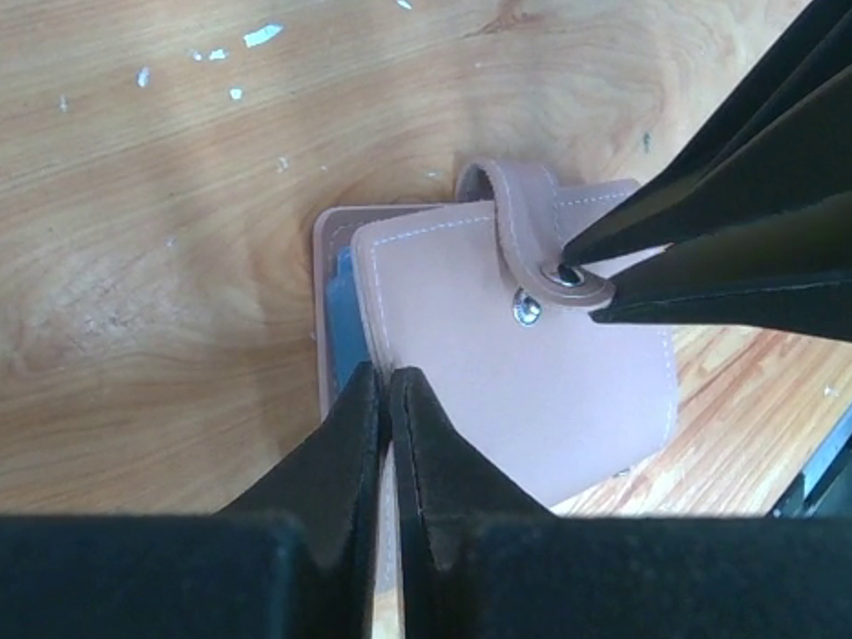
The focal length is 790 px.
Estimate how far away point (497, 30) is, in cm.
19.4
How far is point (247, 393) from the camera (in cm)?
15.2
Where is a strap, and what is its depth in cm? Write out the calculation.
Location: (515, 183)
Endpoints: (487, 160), (589, 307)
Span in pixels = √((589 − 487)² + (307 − 160)²) = 179 px
Physical span ≈ 3.9 cm
Distance = focal length × physical span / span in pixels = 790 × 3.9 / 179 = 17.2 cm
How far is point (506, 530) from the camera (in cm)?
3.5
